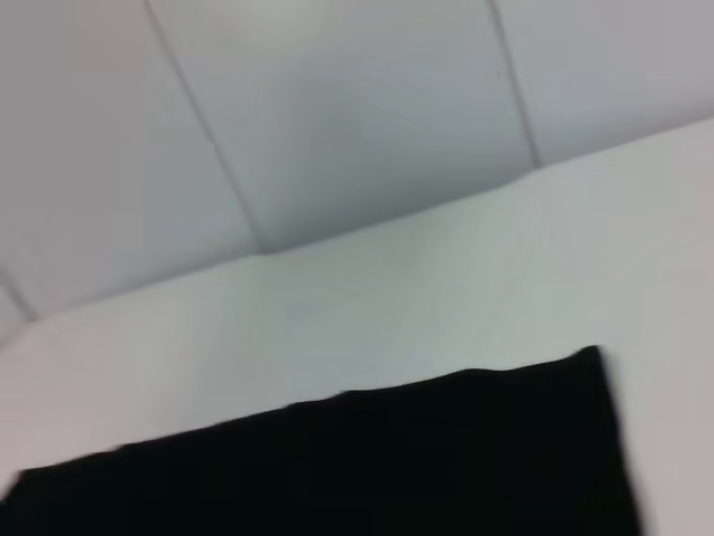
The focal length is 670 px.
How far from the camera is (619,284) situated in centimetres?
54.9

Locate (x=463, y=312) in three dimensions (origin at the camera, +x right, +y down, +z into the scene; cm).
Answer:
(9.0, 3.8, 60.8)

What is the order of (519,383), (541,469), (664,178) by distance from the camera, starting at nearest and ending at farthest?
(541,469)
(519,383)
(664,178)

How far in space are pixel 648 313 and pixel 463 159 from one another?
379mm

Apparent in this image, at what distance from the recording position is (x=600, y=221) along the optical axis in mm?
664

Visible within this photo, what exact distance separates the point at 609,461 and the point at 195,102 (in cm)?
65.7

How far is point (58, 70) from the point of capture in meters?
0.851

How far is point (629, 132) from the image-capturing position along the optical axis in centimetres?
78.7

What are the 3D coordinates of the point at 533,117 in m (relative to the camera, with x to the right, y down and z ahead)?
(0.197, -0.176, 0.784)

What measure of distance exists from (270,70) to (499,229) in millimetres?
324

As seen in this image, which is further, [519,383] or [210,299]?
[210,299]

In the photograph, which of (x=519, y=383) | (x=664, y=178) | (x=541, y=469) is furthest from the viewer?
(x=664, y=178)

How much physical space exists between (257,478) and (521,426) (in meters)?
0.192

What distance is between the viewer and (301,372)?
24.56 inches

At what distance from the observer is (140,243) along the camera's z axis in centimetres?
95.9

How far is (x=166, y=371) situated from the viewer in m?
0.744

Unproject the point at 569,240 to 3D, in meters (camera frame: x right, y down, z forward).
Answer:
(0.198, -0.028, 0.652)

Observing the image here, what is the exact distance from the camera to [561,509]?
0.363 metres

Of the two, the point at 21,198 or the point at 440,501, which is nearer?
the point at 440,501

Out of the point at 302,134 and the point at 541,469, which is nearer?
the point at 541,469

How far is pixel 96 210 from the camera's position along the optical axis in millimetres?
944

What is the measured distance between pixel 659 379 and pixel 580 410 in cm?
5.5

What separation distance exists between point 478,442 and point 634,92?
1.609 ft
